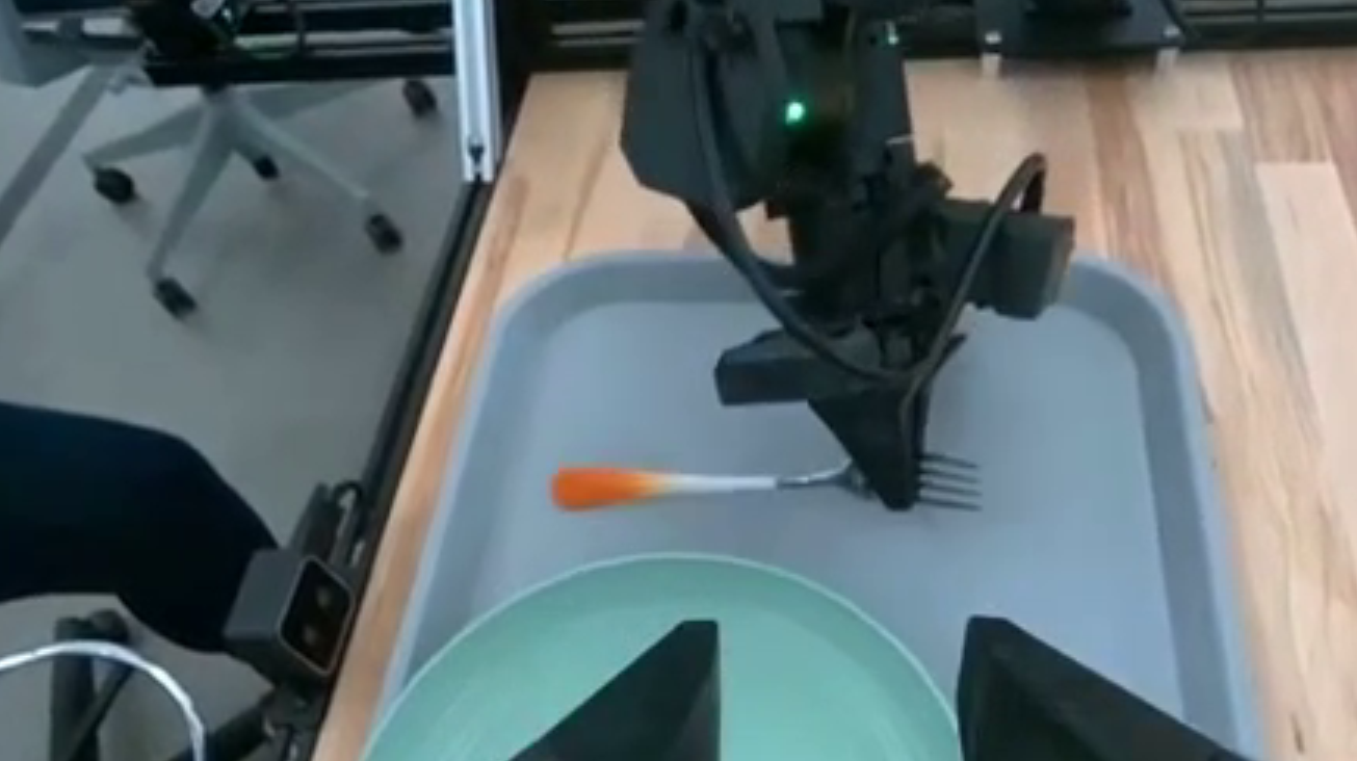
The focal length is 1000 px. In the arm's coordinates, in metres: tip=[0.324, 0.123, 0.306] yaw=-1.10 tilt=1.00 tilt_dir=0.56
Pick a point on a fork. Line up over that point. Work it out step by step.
Fork: pixel (765, 484)
Where the gripper would land: below the image
Error right in the image ≈ -0.042 m
Error up in the image ≈ 0.249 m
Image right, in the arm's axes = (cos(yaw), sin(yaw)) = (cos(-1.10), sin(-1.10)) = (0.454, -0.891)
Image up, in the arm's axes = (-sin(yaw), cos(yaw)) = (0.891, 0.454)
Move = error right × image right + error up × image up = -0.042 × (0.454, -0.891) + 0.249 × (0.891, 0.454) = (0.203, 0.150) m
Goal = tip + move = (0.324, 0.123) + (0.203, 0.150) = (0.527, 0.273) m
Length of the move = √(0.203² + 0.150²) = 0.252 m
Lined up already (within 0.02 m)? 0.252 ≥ 0.02, so no
